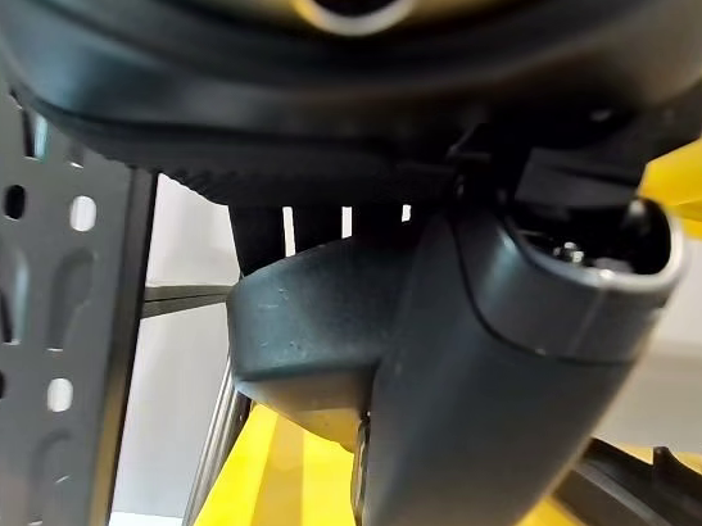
In terms of depth, which comes first from the camera: the point at 152,76 or the point at 117,267?
The point at 152,76.

Along the viewing direction, how far away is the point at 335,191?
0.072 m.

Estimate depth: the point at 356,173.
0.063 m.

depth check: the point at 167,159 vs the point at 31,153, which is farther
The point at 31,153.

What's the camera's distance to the point at 118,325?
0.146 m.

Find the real distance, not the image one, between the point at 118,325 and the point at 31,153.
0.070 m.

